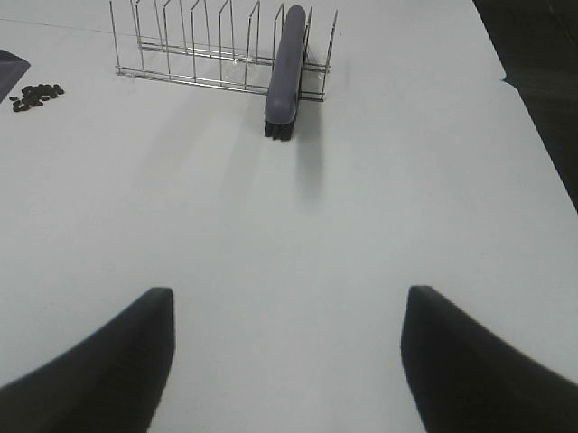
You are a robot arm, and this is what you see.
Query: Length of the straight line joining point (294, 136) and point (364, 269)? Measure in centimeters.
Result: About 21.5 centimeters apart.
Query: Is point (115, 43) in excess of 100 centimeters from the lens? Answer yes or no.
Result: no
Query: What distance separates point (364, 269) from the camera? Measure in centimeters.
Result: It's roughly 44.6 centimeters from the lens.
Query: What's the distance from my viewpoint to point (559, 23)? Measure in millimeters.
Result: It's about 2923 millimeters away.
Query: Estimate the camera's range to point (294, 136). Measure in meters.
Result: It's 0.583 meters away.
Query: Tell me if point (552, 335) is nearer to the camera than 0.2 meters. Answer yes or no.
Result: no
